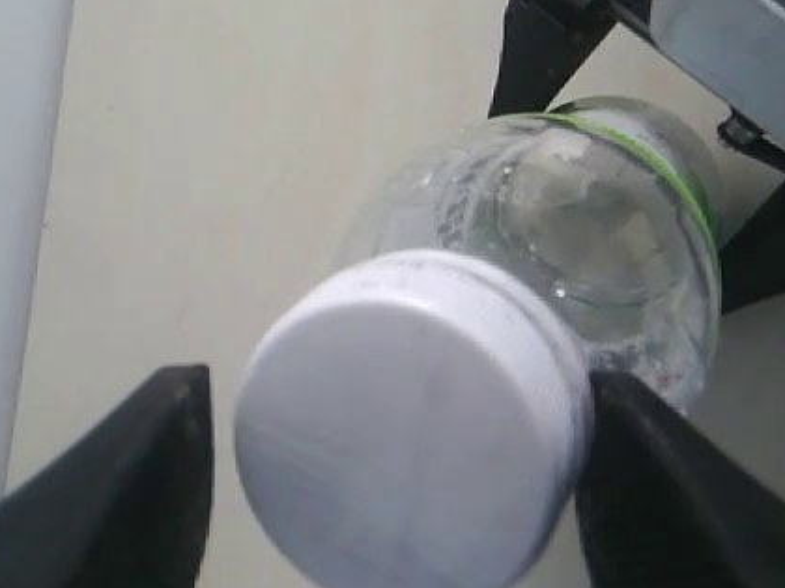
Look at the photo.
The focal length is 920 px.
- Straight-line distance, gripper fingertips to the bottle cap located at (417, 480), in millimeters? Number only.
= 18
